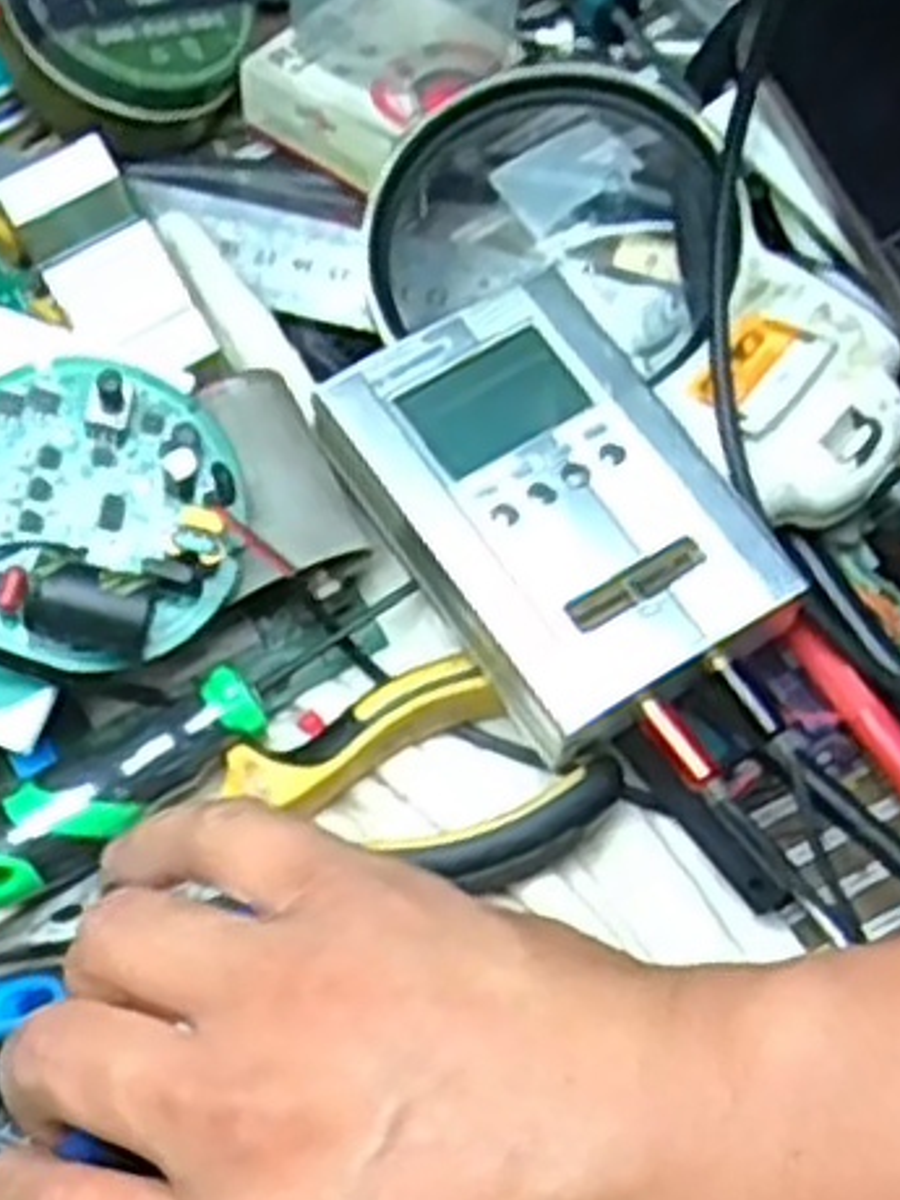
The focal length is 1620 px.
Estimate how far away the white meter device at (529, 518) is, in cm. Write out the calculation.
Endpoints: (428, 327), (682, 672)
True size: about 9.8 cm
Apparent size = sqrt((682 - 428)^2 + (672 - 327)^2) = 428 px
Distance = focal length * true size / apparent size = 1620 * 9.8 / 428 = 37.1 cm
